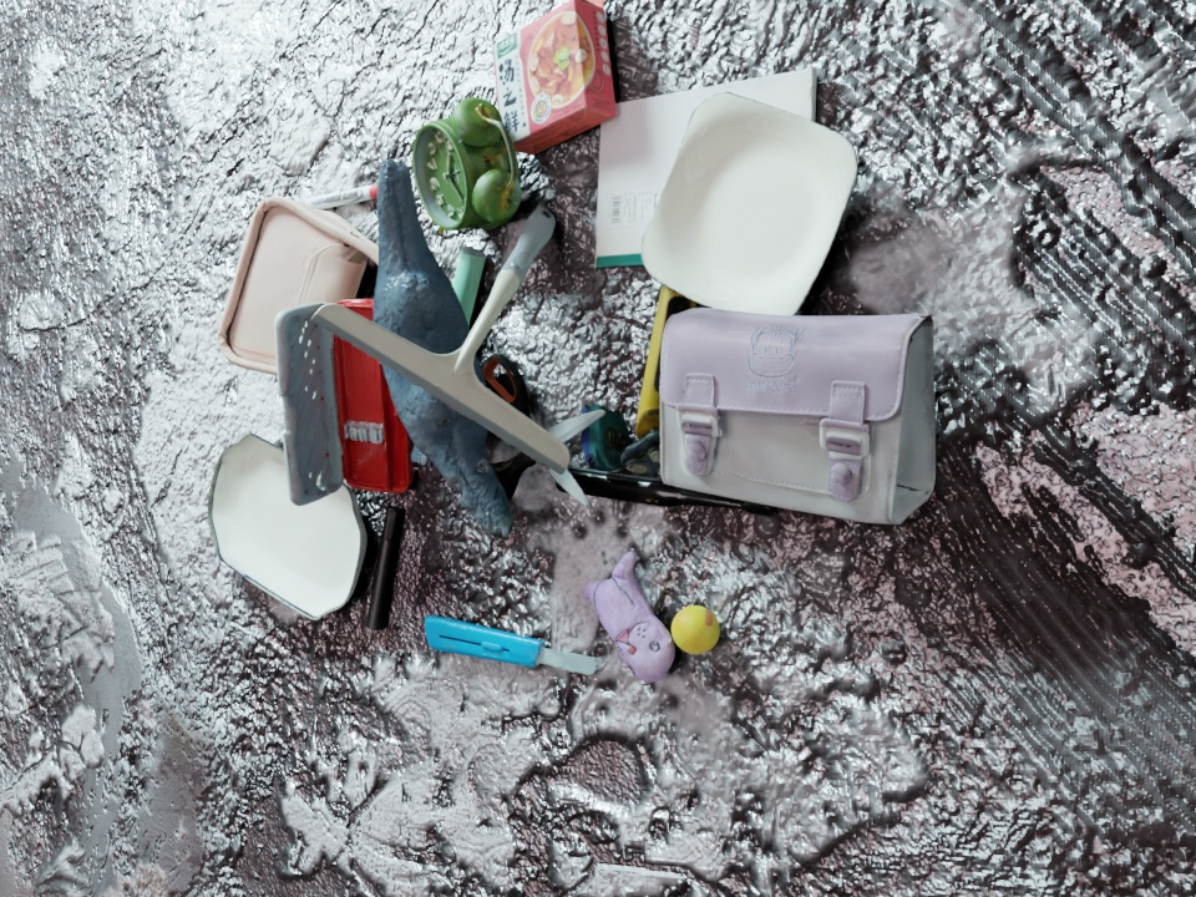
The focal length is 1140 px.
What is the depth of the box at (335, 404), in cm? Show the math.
Edge pixels: (304, 306), (325, 496)
Actual span across the view ≈ 19.0 cm
Span in the image = √((325 - 304)² + (496 - 306)²) = 191 px
Distance = focal length × actual span / span in the image = 1140 × 19.0 / 191 = 113.4 cm
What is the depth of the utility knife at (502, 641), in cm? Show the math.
Edge pixels: (424, 629), (598, 669)
Actual span across the view ≈ 17.1 cm
Span in the image = √((598 - 424)² + (669 - 629)²) = 179 px
Distance = focal length × actual span / span in the image = 1140 × 17.1 / 179 = 108.9 cm
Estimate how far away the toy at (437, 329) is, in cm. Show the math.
Edge pixels: (394, 160), (482, 528)
Actual span across the view ≈ 35.2 cm
Span in the image = √((482 - 394)² + (528 - 160)²) = 378 px
Distance = focal length × actual span / span in the image = 1140 × 35.2 / 378 = 106.2 cm
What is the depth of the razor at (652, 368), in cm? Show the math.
Edge pixels: (678, 294), (638, 473)
Actual span across the view ≈ 15.5 cm
Span in the image = √((678 - 638)² + (473 - 294)²) = 183 px
Distance = focal length × actual span / span in the image = 1140 × 15.5 / 183 = 96.6 cm
